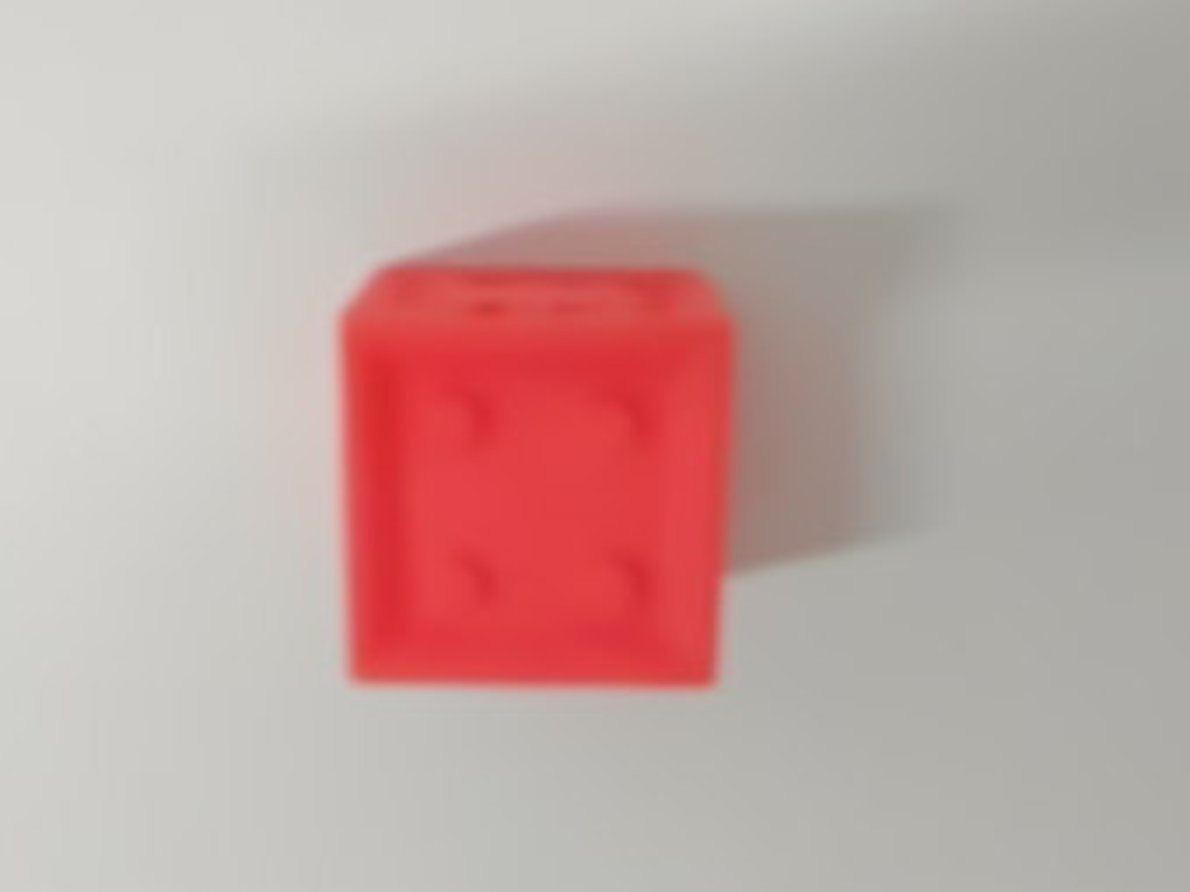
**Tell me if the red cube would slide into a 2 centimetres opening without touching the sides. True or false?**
false

